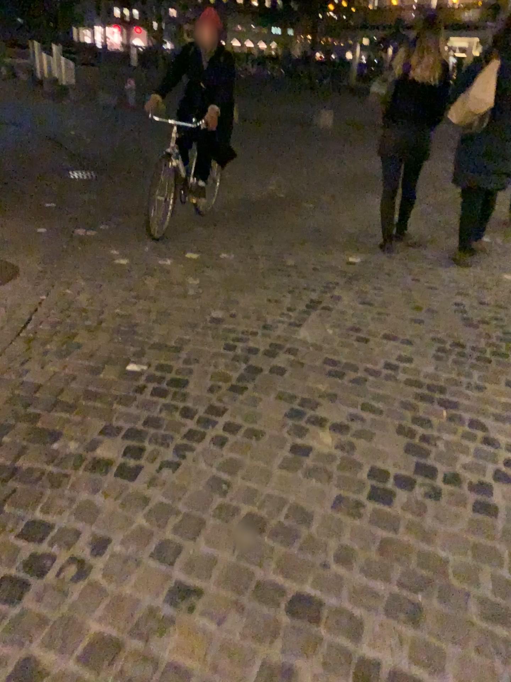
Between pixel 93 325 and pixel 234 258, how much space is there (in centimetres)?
154

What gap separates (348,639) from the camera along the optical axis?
4.52 ft

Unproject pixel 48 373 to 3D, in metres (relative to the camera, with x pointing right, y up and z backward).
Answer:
(-0.92, -0.18, -2.52)

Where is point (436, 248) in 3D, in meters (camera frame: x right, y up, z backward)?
(1.54, 0.72, -4.76)

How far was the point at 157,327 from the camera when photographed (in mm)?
3021

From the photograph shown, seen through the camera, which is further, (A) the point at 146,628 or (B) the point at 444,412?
(B) the point at 444,412

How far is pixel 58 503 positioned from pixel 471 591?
4.06ft

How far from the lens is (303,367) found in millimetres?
2697

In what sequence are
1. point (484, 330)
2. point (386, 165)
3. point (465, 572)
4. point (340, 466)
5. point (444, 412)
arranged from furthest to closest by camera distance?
point (386, 165), point (484, 330), point (444, 412), point (340, 466), point (465, 572)

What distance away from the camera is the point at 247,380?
100 inches

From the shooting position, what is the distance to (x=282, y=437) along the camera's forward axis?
7.11ft

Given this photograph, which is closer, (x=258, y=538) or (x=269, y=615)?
(x=269, y=615)

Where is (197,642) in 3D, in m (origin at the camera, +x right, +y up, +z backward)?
(-0.14, -0.74, -1.35)

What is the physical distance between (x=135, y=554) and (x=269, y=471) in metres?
0.55

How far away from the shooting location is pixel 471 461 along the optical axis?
2.09 meters

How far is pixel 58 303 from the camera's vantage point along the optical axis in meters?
3.28

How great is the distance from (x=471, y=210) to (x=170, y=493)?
10.9 feet

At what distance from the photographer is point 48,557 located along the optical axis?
1574 millimetres

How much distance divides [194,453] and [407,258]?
3.01 meters

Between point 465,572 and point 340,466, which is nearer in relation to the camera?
point 465,572

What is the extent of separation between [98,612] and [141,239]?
11.7 feet

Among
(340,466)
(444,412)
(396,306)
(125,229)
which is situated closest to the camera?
(340,466)

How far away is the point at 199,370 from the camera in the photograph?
8.57 ft
